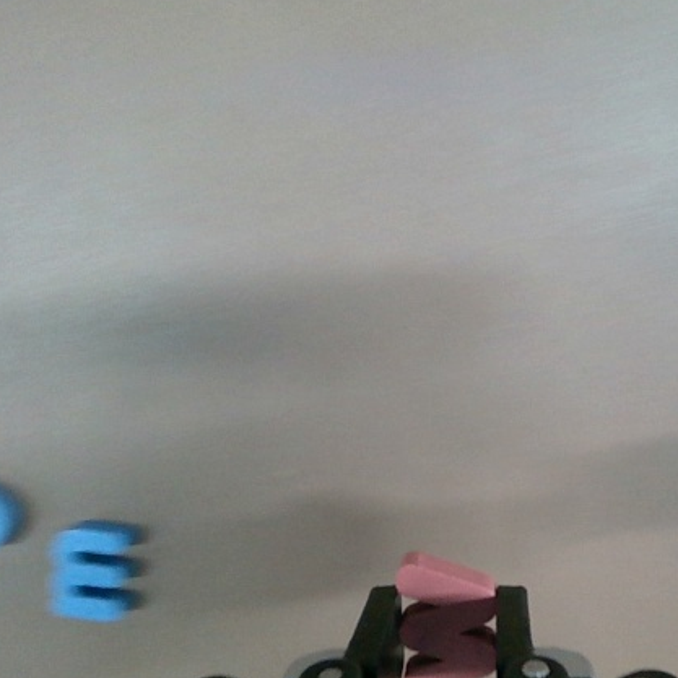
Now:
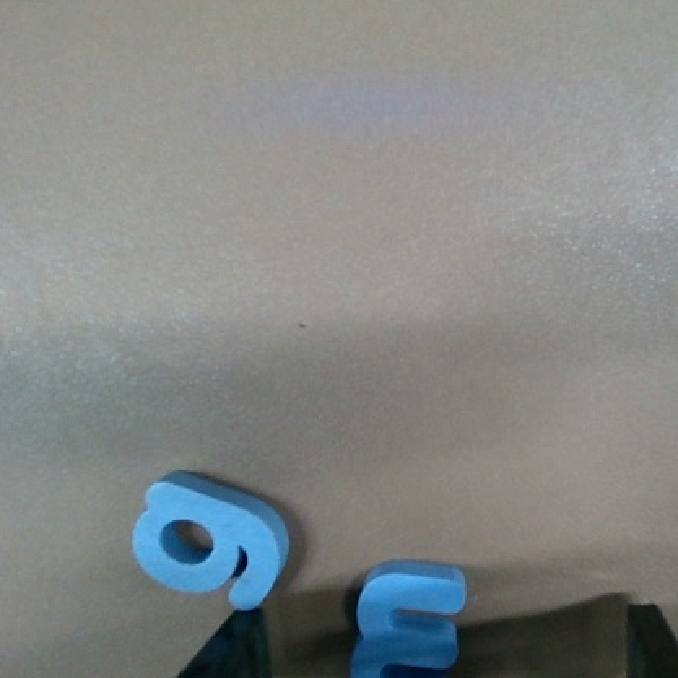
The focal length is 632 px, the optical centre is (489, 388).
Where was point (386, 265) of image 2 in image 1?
[60, 337]
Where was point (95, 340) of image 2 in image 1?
out of view
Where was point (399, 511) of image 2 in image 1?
[85, 491]
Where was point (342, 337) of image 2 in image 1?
[37, 381]
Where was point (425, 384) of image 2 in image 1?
[94, 412]
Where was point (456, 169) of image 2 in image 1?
[100, 278]
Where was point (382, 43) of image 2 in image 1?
[43, 196]
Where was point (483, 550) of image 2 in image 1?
[142, 516]
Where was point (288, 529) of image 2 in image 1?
[14, 500]
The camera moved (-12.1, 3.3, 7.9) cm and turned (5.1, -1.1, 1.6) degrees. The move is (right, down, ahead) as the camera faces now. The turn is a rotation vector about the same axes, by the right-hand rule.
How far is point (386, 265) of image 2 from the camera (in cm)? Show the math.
Match in image 1: (60, 337)
Lens distortion: small
Without the rotation = (60, 337) rotated by (-5.1, 1.1, -1.6) degrees = (78, 405)
Disparity in x = 78 − 386 = -308 px
Pixels from centre = 78 − 489 = -411 px
Depth = (focal length × move right − pixels from centre × move ahead) / disparity = (632 × (-12.1) − (-411) × 7.9) / (-308) = (-7647.2 − (-3246.9)) / (-308) = -4400.3 / (-308) = 14.3 cm
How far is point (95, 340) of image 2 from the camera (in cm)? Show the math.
Match in image 1: out of view, so can't triangulate
Estimated depth ≈ 14.1 cm
